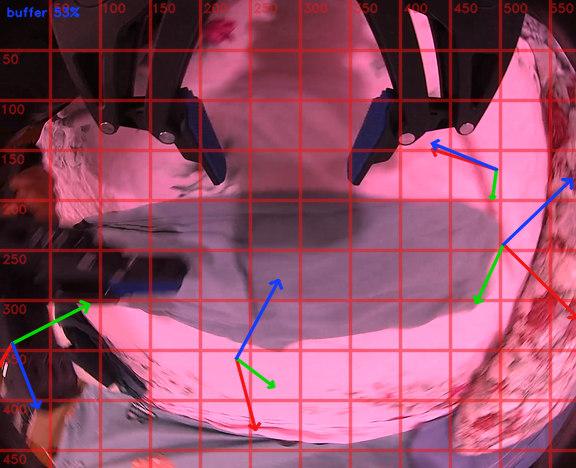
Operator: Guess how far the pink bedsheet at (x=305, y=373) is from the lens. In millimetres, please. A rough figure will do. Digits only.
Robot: 283
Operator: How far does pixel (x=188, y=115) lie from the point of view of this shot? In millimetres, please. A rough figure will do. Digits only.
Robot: 66
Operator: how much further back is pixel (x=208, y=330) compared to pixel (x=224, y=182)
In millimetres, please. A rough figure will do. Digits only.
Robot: 77
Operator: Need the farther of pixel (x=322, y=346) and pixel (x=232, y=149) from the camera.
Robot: pixel (x=322, y=346)
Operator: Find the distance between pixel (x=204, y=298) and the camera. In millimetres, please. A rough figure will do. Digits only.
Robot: 229
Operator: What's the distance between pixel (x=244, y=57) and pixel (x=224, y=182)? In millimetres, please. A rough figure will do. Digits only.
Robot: 103
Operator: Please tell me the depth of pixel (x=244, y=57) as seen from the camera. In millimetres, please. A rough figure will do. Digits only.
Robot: 119
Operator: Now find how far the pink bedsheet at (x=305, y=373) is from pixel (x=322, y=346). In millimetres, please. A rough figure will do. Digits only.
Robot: 75
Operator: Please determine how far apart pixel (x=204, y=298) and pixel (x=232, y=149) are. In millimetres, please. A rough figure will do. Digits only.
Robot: 161
